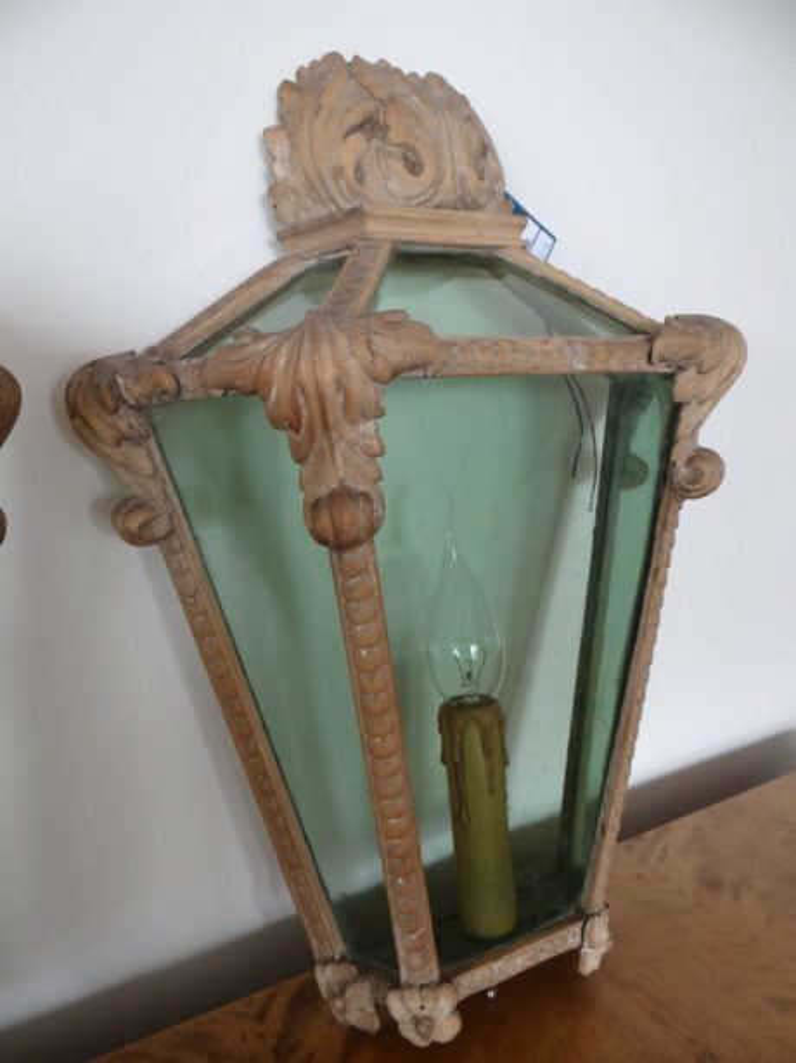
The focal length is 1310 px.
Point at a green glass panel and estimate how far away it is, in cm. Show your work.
Location: (535, 584)
Endpoints: (447, 968), (452, 381)
Apparent size = √((452 − 447)² + (968 − 381)²) = 587 px
Physical size ≈ 26.8 cm
Depth = focal length × physical size / apparent size = 1310 × 26.8 / 587 = 59.8 cm
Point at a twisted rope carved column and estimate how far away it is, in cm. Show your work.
Location: (385, 759)
Endpoints: (350, 551), (423, 984)
Apparent size = √((423 − 350)² + (984 − 551)²) = 439 px
Physical size ≈ 17.7 cm
Depth = focal length × physical size / apparent size = 1310 × 17.7 / 439 = 52.8 cm
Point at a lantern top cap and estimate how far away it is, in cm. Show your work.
Location: (376, 144)
Endpoints: (265, 134), (497, 158)
Apparent size = √((497 − 265)² + (158 − 134)²) = 233 px
Physical size ≈ 10.5 cm
Depth = focal length × physical size / apparent size = 1310 × 10.5 / 233 = 59.0 cm
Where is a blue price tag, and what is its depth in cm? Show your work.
Location: (533, 231)
Endpoints: (507, 193), (549, 257)
Apparent size = √((549 − 507)² + (257 − 193)²) = 77 px
Physical size ≈ 4.1 cm
Depth = focal length × physical size / apparent size = 1310 × 4.1 / 77 = 69.8 cm
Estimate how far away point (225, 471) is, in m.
0.568
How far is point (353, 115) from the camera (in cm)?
58.5
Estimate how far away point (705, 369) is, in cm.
57.5
